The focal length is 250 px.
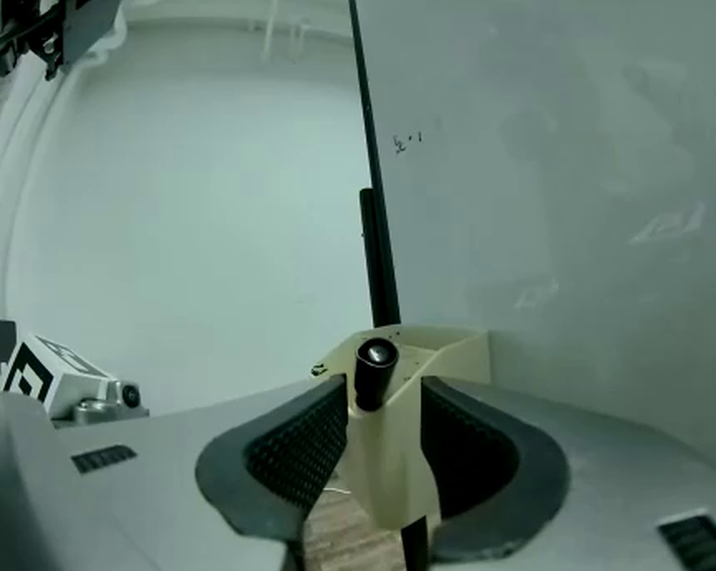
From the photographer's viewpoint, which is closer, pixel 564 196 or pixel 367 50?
pixel 564 196

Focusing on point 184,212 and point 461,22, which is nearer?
point 461,22

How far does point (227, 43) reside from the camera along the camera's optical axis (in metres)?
1.443

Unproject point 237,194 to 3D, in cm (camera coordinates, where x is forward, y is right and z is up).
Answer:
(148.3, -79.0, 57.2)

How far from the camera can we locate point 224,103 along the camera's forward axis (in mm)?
1455

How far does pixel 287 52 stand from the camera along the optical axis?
162.0cm

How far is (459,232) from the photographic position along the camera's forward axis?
0.617ft

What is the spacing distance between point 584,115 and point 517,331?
5.61 inches

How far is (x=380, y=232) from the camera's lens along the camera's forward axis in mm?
288

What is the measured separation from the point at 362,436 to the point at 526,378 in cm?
11.2

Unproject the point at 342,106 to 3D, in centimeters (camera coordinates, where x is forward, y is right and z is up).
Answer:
(175.9, -15.0, 147.1)

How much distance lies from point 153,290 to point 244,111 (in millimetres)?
1378

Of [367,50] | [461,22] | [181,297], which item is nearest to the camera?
[461,22]

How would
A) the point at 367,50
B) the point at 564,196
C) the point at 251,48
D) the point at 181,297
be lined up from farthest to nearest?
the point at 251,48 → the point at 181,297 → the point at 367,50 → the point at 564,196

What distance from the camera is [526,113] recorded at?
0.121m

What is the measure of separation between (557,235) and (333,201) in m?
1.698

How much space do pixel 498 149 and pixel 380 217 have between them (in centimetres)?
16.0

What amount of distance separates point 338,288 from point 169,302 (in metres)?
1.051

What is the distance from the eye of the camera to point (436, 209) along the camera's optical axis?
208 mm

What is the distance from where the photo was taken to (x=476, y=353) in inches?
6.24

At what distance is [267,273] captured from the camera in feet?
5.005

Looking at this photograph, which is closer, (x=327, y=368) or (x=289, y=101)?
(x=327, y=368)

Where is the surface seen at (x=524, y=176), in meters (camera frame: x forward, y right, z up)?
(0.132, 0.108, 0.068)
